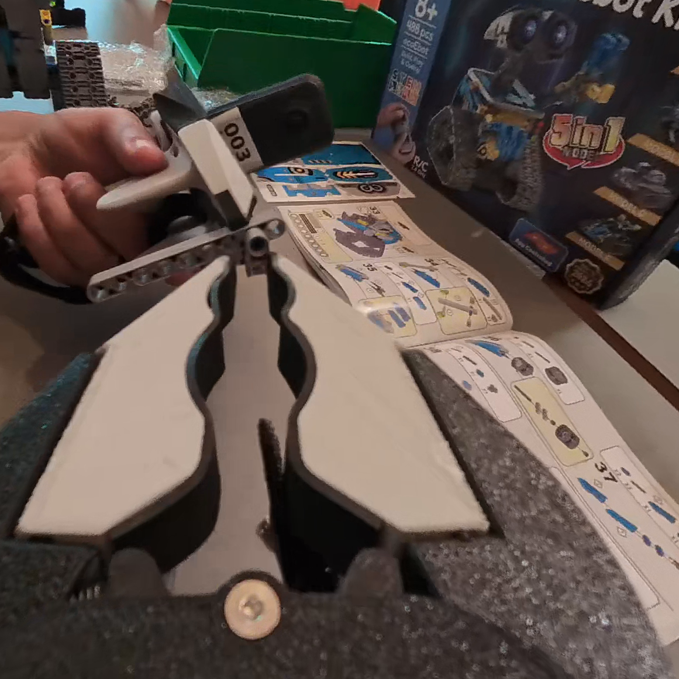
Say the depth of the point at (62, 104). ~39.2 centimetres.
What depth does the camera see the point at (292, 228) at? ~40.4 centimetres.
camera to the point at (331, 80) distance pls ~53.6 centimetres.
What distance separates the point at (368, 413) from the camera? ~8.4 centimetres.
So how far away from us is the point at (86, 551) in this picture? ~5.8 centimetres.
